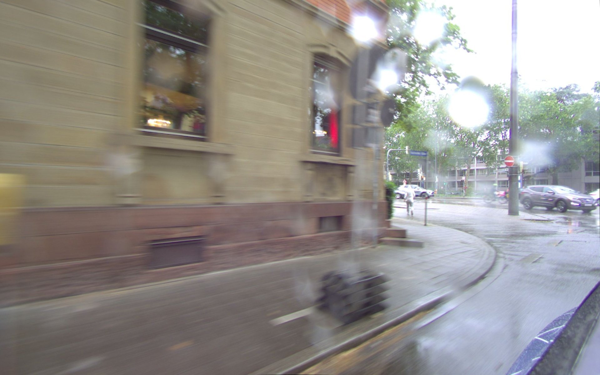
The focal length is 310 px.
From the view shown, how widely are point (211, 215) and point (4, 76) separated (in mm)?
2704

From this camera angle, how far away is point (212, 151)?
15.2 feet

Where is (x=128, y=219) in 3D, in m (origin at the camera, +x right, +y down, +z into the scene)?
(-2.11, 0.43, 3.91)

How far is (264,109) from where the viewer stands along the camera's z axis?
17.4 feet

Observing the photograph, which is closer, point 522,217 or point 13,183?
point 13,183

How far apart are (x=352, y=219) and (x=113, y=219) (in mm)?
4482

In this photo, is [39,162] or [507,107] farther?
[507,107]

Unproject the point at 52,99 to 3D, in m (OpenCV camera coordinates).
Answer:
(-2.74, -0.92, 3.49)

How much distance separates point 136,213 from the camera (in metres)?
3.96

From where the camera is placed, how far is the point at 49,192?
3.45 metres

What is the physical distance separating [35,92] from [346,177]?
515cm

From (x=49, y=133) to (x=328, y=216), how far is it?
459 cm

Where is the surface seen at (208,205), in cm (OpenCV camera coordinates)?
(-129, 31, 459)

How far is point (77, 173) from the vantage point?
11.9ft

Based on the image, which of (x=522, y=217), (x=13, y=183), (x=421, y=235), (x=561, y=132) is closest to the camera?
(x=13, y=183)

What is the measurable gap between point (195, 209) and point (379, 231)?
4.41 meters

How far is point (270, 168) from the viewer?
539cm

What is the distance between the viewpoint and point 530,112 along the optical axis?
54854mm

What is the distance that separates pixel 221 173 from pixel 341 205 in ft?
9.08

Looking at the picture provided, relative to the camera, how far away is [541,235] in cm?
976

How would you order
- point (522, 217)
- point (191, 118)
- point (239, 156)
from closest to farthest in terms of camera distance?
point (191, 118), point (239, 156), point (522, 217)

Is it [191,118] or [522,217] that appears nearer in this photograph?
[191,118]

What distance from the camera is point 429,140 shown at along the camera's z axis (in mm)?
65942
